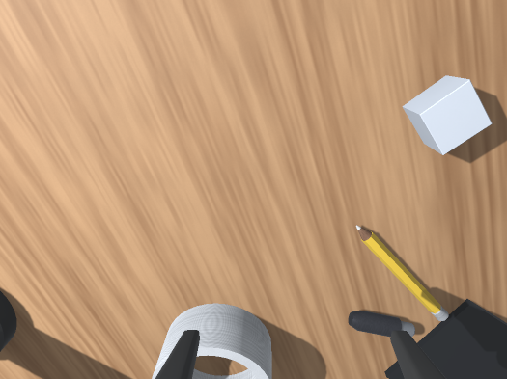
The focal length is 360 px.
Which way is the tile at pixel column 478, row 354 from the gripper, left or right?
Right
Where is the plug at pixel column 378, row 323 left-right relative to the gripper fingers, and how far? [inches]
Right 3.1 inches
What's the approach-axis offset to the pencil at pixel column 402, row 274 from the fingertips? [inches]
Approx. 4.9 inches
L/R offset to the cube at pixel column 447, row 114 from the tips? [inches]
Right 3.5 inches
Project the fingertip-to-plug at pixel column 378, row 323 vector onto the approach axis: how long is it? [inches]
Approx. 4.7 inches
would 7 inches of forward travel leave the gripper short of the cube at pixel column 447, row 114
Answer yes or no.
No
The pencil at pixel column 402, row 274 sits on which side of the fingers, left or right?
Right
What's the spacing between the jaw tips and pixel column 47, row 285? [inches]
Approx. 9.6 inches
